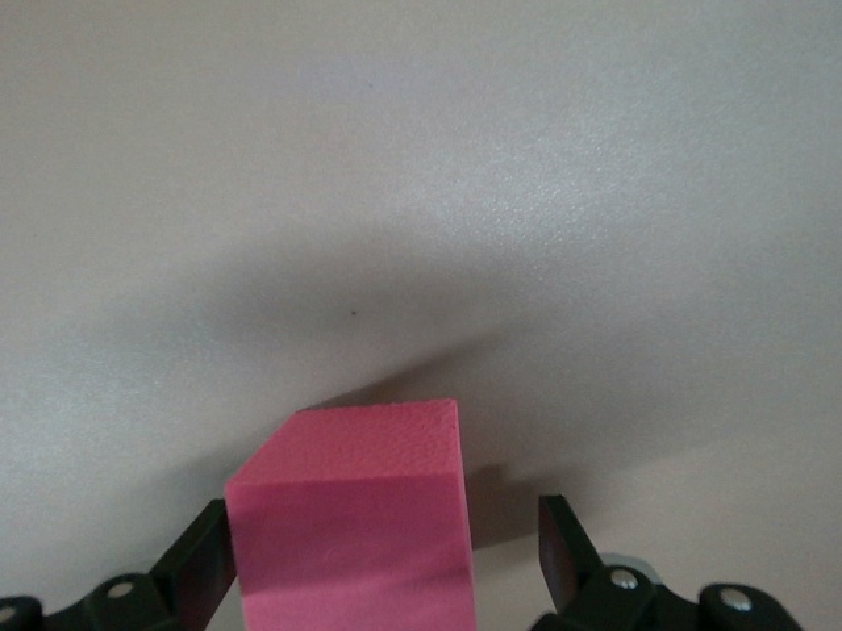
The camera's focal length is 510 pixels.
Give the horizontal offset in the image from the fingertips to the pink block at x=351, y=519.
Best guess: 0.7 centimetres to the left.

